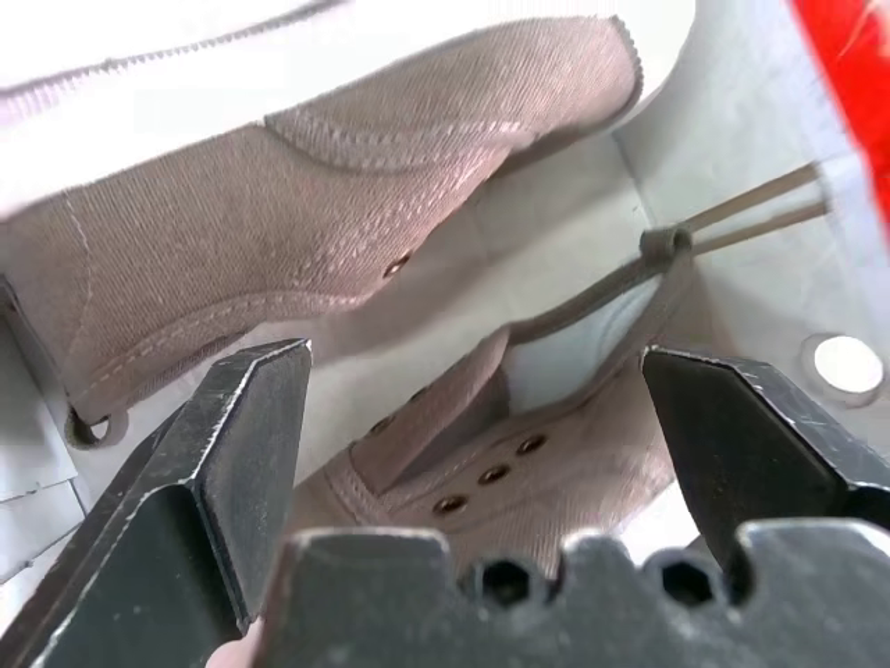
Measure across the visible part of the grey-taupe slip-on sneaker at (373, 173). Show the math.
Physical span: about 14.3 cm
Edges: (31, 331), (634, 54)
Span in the image = sqrt((634 - 31)^2 + (331 - 54)^2) = 664 px
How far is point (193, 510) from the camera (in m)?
0.060
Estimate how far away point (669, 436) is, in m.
0.096
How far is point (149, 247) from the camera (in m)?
0.103
